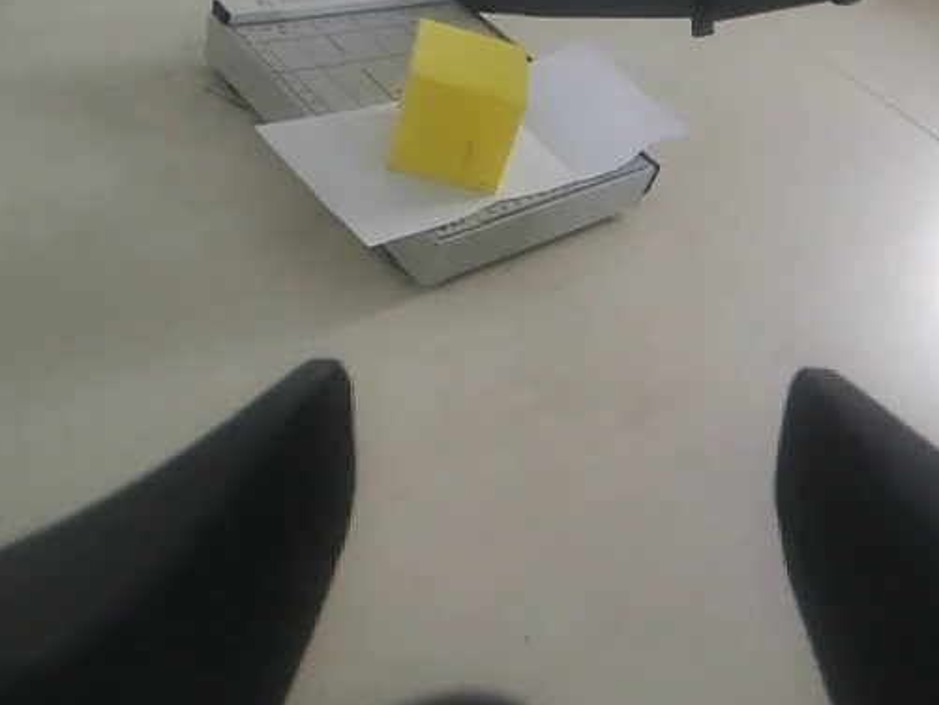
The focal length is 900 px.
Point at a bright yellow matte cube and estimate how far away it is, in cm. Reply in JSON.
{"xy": [465, 90], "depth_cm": 44.9}
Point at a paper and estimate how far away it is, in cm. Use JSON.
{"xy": [591, 119], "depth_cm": 56.9}
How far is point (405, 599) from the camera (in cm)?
34.3
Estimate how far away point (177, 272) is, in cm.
42.7
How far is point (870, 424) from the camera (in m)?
0.100
